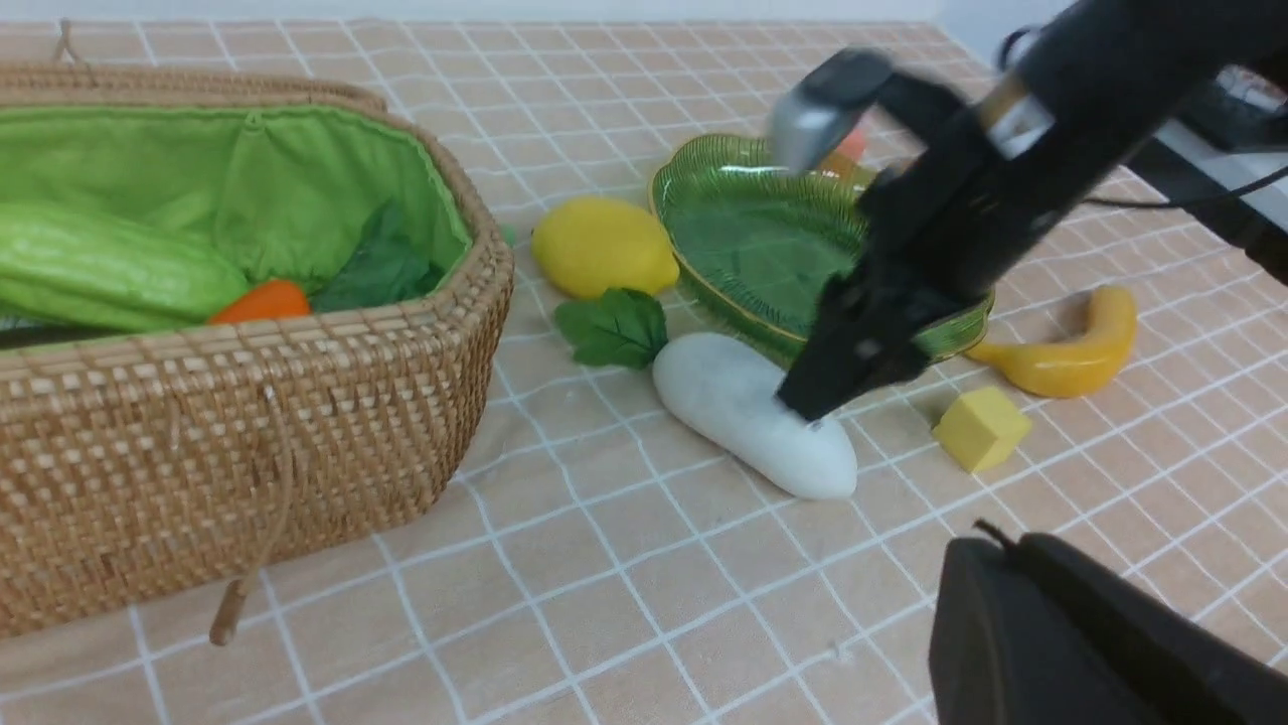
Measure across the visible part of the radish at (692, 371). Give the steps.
True span ≈ 18.8 cm
Edge pixels: (578, 301), (857, 474)
Span in pixels = √((857 − 578)² + (474 − 301)²) = 328 px
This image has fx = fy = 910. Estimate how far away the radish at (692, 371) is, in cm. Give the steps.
Distance = focal length × true span ÷ span in pixels = 910 × 18.8 ÷ 328 = 52.2 cm
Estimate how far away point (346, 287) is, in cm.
43.9
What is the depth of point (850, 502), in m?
0.529
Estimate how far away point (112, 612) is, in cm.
36.1
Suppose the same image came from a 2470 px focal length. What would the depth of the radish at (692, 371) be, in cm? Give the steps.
Distance = focal length × true span ÷ span in pixels = 2470 × 18.8 ÷ 328 = 141.6 cm
